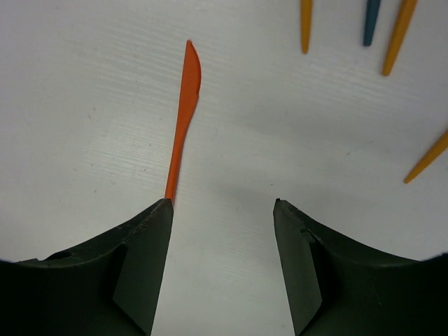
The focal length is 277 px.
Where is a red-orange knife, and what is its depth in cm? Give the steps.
Location: (183, 119)
Endpoints: (173, 203), (195, 50)
Apparent span = sqrt((195 - 173)^2 + (203 - 50)^2) = 155 px
Actual span: about 12.5 cm
Depth = focal length * actual span / apparent span = 277 * 12.5 / 155 = 22.3 cm
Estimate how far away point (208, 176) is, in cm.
22.7
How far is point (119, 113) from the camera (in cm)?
21.3
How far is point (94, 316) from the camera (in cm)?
6.6
